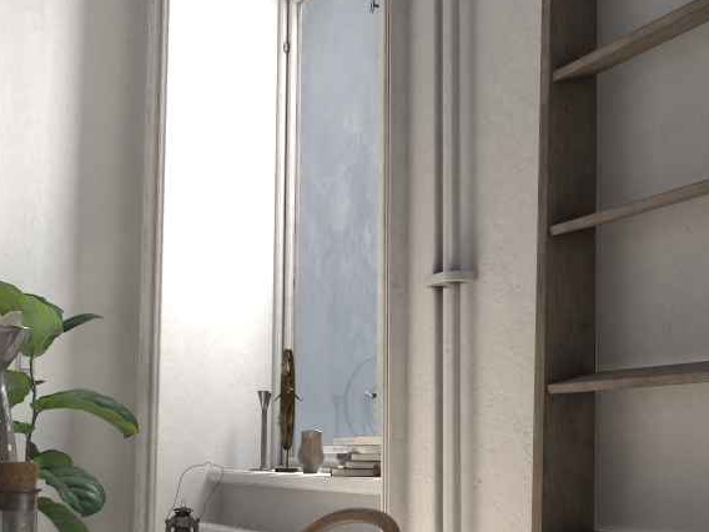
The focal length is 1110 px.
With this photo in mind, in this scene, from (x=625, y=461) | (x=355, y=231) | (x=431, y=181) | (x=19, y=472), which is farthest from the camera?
(x=355, y=231)

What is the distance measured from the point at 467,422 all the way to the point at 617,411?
1.45 ft

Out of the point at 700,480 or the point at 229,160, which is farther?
the point at 229,160

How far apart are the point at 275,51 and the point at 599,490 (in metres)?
3.06

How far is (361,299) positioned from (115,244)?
1.23 m

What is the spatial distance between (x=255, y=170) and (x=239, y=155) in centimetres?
9

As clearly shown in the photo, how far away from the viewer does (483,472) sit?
211 cm

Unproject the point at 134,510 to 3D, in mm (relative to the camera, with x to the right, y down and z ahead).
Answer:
(-863, 956, 4254)

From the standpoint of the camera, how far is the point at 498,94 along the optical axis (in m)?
2.18

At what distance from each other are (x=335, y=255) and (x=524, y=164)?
76.8 inches

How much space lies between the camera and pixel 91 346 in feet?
14.3

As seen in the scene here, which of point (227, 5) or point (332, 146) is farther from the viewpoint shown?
point (227, 5)

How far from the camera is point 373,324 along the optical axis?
3.67 m

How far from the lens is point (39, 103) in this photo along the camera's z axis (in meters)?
4.42

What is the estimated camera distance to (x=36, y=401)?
382cm

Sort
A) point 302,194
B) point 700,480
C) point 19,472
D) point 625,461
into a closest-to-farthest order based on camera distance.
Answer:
point 19,472
point 700,480
point 625,461
point 302,194

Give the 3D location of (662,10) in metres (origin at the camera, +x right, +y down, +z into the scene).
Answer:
(0.48, -0.40, 1.79)

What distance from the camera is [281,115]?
4.45m

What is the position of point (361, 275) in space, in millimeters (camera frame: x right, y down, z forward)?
(22, 33, 3787)

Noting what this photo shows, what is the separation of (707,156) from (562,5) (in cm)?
39

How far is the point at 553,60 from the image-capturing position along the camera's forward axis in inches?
73.4

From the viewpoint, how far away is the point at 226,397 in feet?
13.8

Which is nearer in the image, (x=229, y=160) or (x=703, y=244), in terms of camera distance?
(x=703, y=244)
